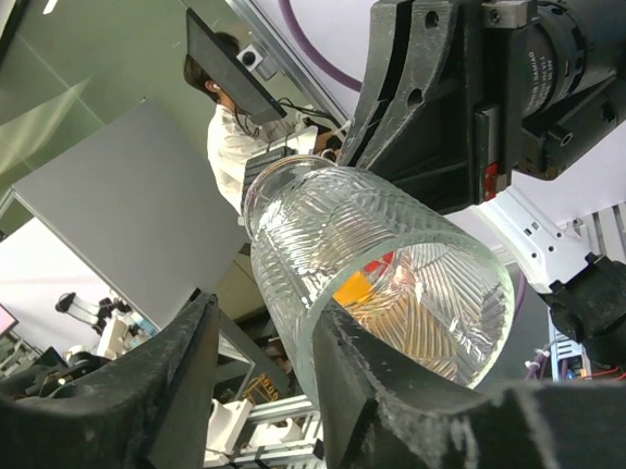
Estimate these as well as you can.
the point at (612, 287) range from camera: 21in
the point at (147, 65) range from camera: 105in
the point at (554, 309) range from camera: 22in
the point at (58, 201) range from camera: 81in
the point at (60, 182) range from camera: 82in
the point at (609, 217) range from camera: 32in
